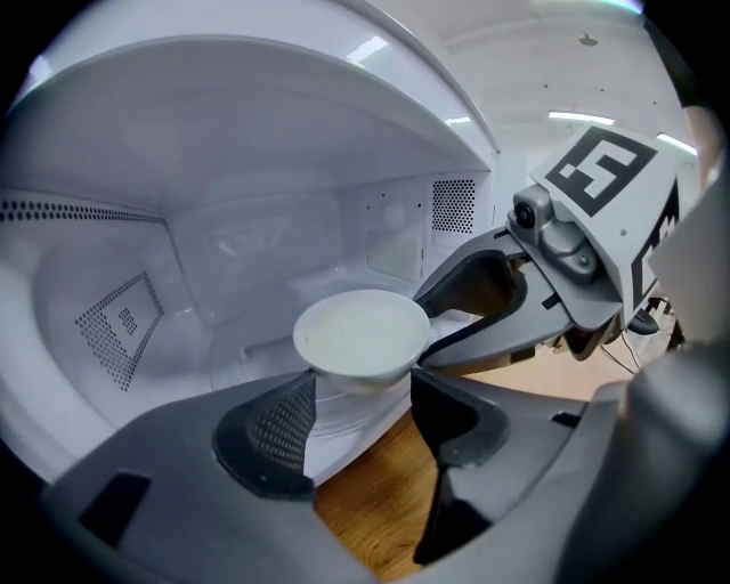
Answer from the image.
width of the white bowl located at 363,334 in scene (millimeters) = 84
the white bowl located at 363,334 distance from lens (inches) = 4.4
